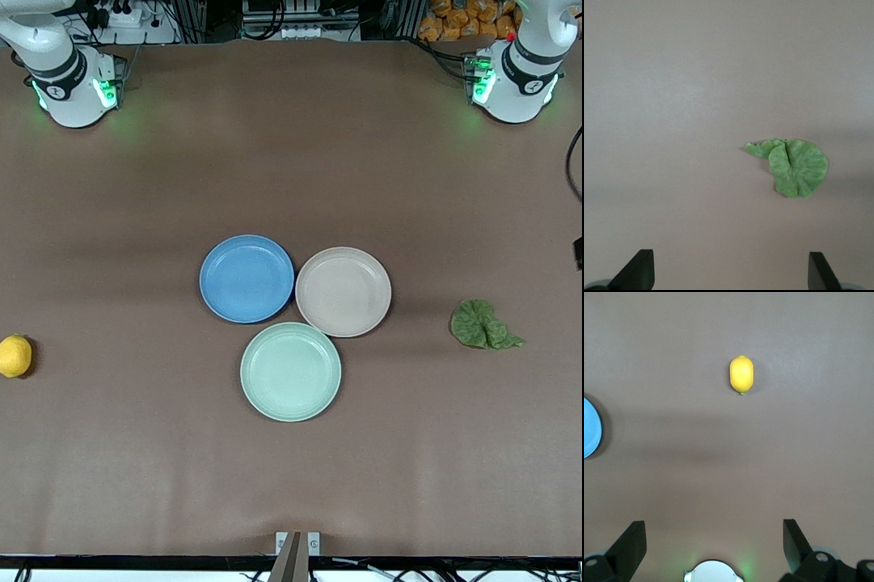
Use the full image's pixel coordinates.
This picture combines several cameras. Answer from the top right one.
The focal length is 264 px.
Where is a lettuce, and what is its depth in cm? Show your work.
Pixel: (791, 164)
Opposite edges: (774, 138), (814, 190)
Size in the image = sqrt((814 - 774)^2 + (190 - 138)^2) = 66 px
Actual size ≈ 11.9 cm
Distance = focal length * actual size / size in the image = 264 * 11.9 / 66 = 47.6 cm
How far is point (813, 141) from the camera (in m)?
0.463
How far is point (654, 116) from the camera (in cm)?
46.2
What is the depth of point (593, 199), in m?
0.496
